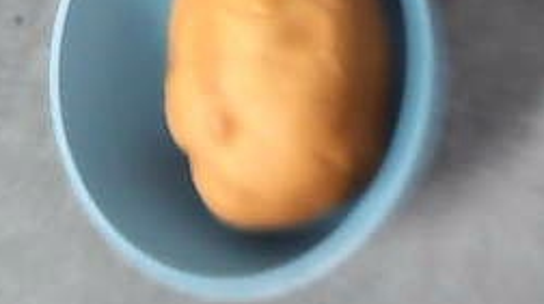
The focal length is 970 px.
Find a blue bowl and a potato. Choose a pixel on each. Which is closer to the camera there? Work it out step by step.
Blue bowl: pixel (104, 93), depth ≈ 29.5 cm
Potato: pixel (281, 59), depth ≈ 25.1 cm
Comparison: 25.1 < 29.5
Closer to the camera: potato
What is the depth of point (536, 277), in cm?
28.0
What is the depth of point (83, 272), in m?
0.35
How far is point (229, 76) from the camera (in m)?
0.26
